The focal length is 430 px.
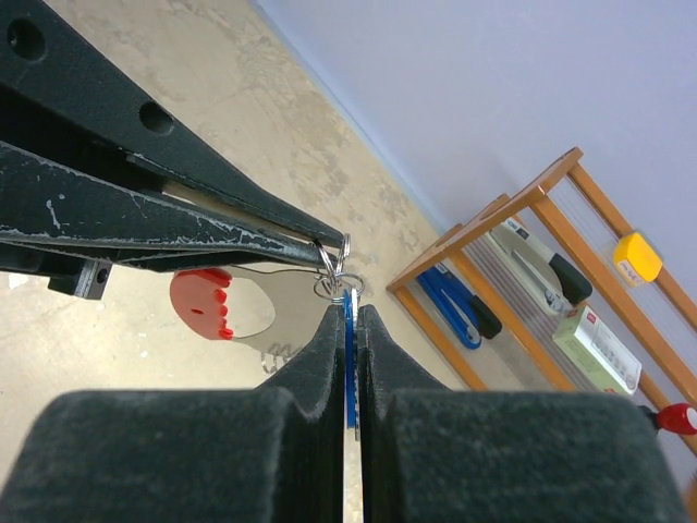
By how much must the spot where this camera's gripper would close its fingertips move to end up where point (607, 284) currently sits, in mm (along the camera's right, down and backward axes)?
(240, 1, -253)

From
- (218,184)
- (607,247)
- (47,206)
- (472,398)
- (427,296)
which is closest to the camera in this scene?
(472,398)

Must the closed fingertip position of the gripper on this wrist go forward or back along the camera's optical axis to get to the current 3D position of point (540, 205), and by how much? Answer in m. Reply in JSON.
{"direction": "forward", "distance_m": 0.255}

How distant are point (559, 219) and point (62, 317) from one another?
523 mm

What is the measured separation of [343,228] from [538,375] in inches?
16.07

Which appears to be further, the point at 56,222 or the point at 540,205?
the point at 540,205

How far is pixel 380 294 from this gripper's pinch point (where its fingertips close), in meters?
0.495

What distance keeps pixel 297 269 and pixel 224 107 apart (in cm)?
56.6

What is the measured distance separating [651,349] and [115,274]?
1.874 feet

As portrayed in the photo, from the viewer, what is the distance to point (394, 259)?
2.223 ft

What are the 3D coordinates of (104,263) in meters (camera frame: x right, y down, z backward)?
(-0.097, -0.002, -0.163)

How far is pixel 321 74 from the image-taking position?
751 mm

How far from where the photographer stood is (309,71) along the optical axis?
748 millimetres

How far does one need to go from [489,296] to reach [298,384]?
47.3 centimetres

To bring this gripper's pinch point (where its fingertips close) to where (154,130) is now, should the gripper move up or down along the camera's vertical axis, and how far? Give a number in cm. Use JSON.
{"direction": "up", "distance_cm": 5.5}

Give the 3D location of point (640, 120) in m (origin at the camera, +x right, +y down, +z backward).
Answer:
(0.330, -0.170, -0.489)

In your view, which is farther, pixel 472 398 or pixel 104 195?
pixel 104 195

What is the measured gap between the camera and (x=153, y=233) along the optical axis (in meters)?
0.122

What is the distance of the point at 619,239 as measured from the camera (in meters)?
0.450

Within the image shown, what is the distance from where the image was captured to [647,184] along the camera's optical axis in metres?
0.518

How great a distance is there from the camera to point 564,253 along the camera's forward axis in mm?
551

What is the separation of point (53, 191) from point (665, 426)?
638 millimetres

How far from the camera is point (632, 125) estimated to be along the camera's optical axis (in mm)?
497

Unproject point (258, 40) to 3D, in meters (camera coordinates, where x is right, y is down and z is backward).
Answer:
(-0.166, -0.385, -0.723)

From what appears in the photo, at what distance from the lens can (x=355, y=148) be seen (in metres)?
0.728

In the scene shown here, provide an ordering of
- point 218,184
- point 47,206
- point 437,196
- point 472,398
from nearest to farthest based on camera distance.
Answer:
point 472,398, point 47,206, point 218,184, point 437,196

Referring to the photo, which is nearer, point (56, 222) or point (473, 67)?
point (56, 222)
